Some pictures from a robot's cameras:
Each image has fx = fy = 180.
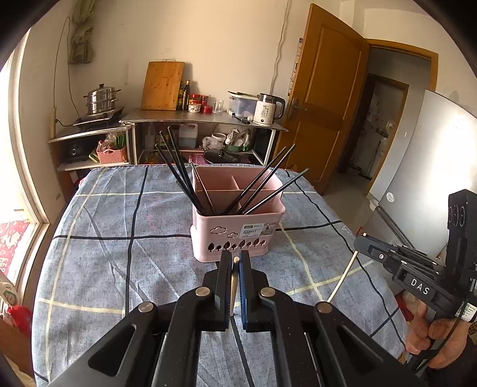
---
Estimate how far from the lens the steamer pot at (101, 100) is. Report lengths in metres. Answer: 0.854 m
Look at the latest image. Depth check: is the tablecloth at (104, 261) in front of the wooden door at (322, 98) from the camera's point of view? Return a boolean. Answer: true
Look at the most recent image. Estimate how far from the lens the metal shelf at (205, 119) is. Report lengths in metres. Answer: 1.156 m
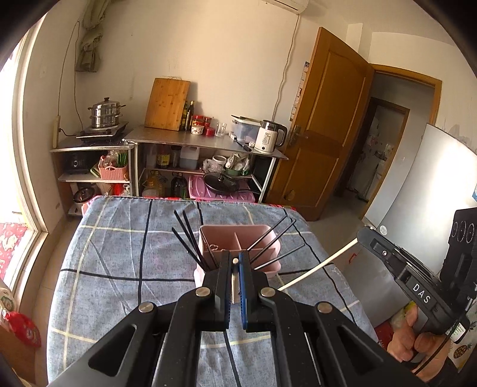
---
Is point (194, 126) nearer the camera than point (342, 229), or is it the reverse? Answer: point (194, 126)
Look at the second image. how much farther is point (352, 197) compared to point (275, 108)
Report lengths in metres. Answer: 1.663 m
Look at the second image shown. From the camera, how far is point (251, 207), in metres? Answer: 0.675 m
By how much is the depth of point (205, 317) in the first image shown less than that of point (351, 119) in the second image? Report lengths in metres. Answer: 1.293 m
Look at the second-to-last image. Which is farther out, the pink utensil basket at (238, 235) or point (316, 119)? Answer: point (316, 119)
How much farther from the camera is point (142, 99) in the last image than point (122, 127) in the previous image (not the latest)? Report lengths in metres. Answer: 0.278 m
